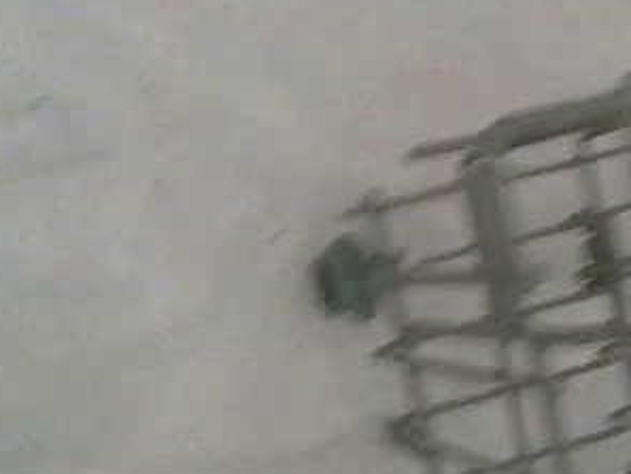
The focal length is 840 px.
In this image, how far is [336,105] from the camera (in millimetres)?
362

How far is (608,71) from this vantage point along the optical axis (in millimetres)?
407

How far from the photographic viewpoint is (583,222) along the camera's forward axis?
36.8cm

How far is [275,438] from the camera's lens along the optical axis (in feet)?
1.118

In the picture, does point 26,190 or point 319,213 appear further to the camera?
point 319,213

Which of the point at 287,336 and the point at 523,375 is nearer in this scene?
the point at 287,336

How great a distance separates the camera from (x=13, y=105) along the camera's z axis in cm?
32.3

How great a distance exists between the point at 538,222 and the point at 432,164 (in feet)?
0.192

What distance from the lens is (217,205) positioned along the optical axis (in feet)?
1.123

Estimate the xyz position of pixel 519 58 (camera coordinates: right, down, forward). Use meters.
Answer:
(0.098, -0.085, 0.391)

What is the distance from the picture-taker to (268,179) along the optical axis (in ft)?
1.147

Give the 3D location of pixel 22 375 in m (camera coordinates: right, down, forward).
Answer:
(-0.105, 0.050, 0.316)

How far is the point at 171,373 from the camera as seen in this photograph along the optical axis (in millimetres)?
331

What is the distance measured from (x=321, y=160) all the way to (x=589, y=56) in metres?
0.152

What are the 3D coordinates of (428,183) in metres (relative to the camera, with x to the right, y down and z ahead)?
(0.051, -0.024, 0.372)

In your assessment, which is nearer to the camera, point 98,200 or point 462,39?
point 98,200

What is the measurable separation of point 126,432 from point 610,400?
0.222m

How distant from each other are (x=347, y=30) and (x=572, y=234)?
14.1 centimetres

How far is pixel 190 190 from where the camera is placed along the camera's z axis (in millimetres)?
339

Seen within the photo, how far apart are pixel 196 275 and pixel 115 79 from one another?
0.269ft

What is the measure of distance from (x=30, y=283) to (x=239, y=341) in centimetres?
8.0
